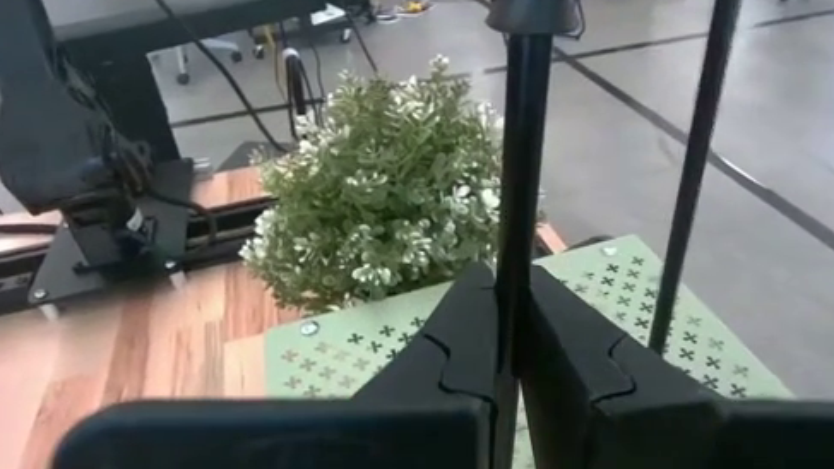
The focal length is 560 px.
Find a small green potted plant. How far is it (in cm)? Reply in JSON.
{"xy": [377, 225], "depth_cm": 30.8}
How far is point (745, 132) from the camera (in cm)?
238.1
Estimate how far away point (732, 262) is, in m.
1.722
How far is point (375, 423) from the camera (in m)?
0.035
